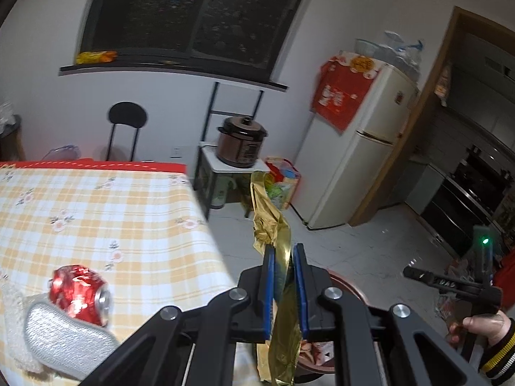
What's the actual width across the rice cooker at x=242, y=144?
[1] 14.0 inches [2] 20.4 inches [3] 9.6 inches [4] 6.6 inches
[3] 9.6 inches
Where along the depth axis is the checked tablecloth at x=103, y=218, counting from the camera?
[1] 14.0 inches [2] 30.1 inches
[1] 14.0 inches
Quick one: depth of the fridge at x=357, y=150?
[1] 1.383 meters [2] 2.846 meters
[1] 1.383 meters
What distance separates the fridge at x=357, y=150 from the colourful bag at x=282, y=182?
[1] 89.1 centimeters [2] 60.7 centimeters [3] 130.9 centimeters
[2] 60.7 centimeters
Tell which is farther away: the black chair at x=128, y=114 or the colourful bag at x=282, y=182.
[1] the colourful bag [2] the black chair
[1] the colourful bag
